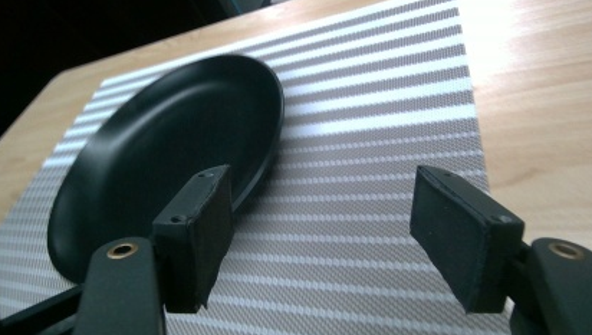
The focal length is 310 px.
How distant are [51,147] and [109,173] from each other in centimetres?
17.9

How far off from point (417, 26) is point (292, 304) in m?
0.223

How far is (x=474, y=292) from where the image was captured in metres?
0.072

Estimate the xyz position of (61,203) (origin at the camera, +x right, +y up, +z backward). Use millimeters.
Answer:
(-193, -30, -255)

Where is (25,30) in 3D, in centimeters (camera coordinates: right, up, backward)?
(-87.2, 44.0, -100.3)

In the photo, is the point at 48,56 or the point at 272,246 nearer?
the point at 272,246

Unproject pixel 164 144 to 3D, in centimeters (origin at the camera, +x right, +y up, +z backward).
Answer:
(-11.7, 2.1, -27.8)

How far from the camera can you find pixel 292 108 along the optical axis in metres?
0.249

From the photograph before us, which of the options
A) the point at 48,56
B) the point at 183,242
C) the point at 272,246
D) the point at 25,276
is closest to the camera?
the point at 183,242

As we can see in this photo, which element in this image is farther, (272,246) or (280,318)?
(272,246)

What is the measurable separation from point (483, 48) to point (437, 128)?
7.3 centimetres

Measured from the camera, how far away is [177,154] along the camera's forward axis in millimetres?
264

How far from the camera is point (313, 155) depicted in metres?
0.212

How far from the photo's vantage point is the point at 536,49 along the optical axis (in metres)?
0.189

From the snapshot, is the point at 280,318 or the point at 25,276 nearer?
the point at 280,318

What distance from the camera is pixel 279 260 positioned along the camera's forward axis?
178 millimetres

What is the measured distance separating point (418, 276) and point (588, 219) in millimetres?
74

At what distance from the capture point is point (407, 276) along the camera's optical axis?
14.8 centimetres

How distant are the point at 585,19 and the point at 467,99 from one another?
3.35 inches

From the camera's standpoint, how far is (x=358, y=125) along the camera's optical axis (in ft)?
0.694

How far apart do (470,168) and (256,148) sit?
0.135 m

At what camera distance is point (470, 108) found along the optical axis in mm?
185

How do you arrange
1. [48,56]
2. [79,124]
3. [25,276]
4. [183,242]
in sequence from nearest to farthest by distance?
1. [183,242]
2. [25,276]
3. [79,124]
4. [48,56]
